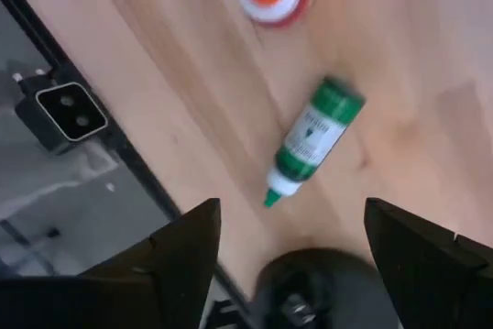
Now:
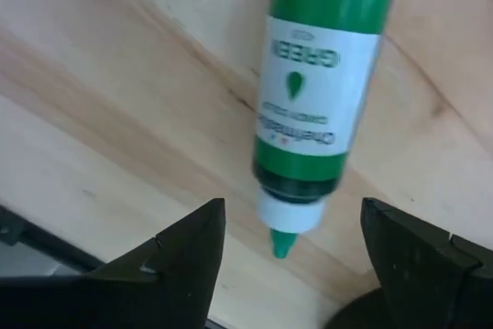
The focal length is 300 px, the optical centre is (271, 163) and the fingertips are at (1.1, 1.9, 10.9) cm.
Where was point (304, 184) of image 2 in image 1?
[295, 173]
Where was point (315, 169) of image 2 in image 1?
[302, 168]
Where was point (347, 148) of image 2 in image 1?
[318, 164]
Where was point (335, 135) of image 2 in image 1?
[317, 156]
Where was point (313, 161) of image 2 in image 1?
[303, 164]
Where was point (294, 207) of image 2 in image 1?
[285, 181]
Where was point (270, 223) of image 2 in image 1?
[270, 185]
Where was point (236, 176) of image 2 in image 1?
[259, 158]
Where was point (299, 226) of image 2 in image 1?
[284, 192]
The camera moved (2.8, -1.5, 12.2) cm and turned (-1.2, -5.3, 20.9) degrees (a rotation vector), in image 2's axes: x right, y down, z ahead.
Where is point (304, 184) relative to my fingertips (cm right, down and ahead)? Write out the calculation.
In image 1: (295, 173)
Lens distortion: small
Without the rotation = (295, 173) rotated by (1.2, 5.3, -20.9) degrees = (323, 153)
Shift in y = 153 - 184 = -31 px
Pixels from centre = 153 - 163 = -10 px
Depth = (focal length * move down - pixels from centre * move ahead) / shift = (300 * (-1.5) - (-10) * 12.2) / (-31) = (-450 - (-122)) / (-31) = -328 / (-31) = 10.6 cm
Right of the camera = (x - centre x) * depth / focal length = (304 - 271) * 10.6 / 300 = 1.2 cm
Down from the camera = (y - centre y) * depth / focal length = (184 - 163) * 10.6 / 300 = 0.7 cm
Offset = (right, down, depth) - fingertips = (1.2, 0.7, 10.6) - (1.1, 1.9, 10.9) = (0.1, -1.2, -0.3) cm
Between the fingers? maybe
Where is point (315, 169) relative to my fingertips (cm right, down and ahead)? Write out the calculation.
In image 1: (302, 168)
Lens distortion: small
Without the rotation = (302, 168) rotated by (1.2, 5.3, -20.9) degrees = (328, 145)
Shift in y = 145 - 169 = -24 px
Pixels from centre = 145 - 163 = -18 px
Depth = (focal length * move down - pixels from centre * move ahead) / shift = (300 * (-1.5) - (-18) * 12.2) / (-24) = (-450 - (-219.6)) / (-24) = -230.4 / (-24) = 9.6 cm
Right of the camera = (x - centre x) * depth / focal length = (315 - 271) * 9.6 / 300 = 1.4 cm
Down from the camera = (y - centre y) * depth / focal length = (169 - 163) * 9.6 / 300 = 0.2 cm
Offset = (right, down, depth) - fingertips = (1.4, 0.2, 9.6) - (1.1, 1.9, 10.9) = (0.3, -1.7, -1.3) cm
Between the fingers? no
